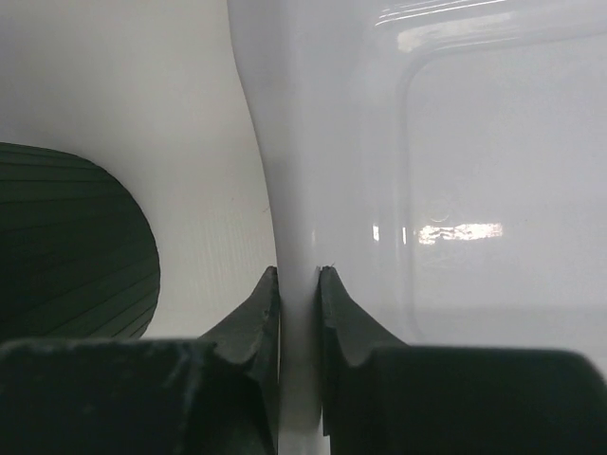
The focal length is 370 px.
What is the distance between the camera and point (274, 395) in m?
0.09

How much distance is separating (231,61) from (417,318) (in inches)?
8.49

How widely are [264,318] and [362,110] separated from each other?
18.1 centimetres

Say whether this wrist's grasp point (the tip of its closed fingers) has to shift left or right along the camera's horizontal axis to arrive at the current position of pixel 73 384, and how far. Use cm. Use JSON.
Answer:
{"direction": "left", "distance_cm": 1.8}

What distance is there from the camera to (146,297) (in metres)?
0.27

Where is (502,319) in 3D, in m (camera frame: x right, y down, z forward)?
(0.131, 0.059, 0.242)

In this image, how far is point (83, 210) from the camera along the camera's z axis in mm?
232

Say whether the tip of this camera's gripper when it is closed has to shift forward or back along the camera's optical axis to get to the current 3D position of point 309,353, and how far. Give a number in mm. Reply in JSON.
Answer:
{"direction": "back", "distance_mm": 35}

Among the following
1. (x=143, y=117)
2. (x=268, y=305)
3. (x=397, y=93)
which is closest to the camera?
(x=268, y=305)

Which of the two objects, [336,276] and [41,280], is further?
[41,280]

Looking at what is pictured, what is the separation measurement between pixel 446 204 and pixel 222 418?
0.22 m

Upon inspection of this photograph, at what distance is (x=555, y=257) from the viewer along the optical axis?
0.23 meters

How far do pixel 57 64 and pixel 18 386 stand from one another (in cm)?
31.8

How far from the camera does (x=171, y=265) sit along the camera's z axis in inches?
11.11

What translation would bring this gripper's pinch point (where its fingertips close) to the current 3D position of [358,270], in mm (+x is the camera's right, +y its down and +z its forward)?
(38, 10, 103)

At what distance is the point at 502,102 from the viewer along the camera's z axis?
0.722 ft

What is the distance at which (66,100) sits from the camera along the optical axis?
0.27 m

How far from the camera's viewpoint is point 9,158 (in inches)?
8.24

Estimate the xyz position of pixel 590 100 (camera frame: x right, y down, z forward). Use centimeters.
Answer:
(16.5, -7.5, 21.1)

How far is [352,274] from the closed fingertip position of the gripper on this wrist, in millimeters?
110

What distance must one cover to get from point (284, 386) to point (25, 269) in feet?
0.51

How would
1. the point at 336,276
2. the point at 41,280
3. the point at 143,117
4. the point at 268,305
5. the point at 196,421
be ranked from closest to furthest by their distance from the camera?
1. the point at 196,421
2. the point at 268,305
3. the point at 336,276
4. the point at 41,280
5. the point at 143,117

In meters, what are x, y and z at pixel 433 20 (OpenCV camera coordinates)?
(0.077, -0.126, 0.219)

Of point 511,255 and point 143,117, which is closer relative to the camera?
point 511,255

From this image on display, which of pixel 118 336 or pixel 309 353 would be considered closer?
pixel 309 353

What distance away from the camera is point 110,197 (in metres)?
0.26

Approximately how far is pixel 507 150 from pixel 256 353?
0.716 ft
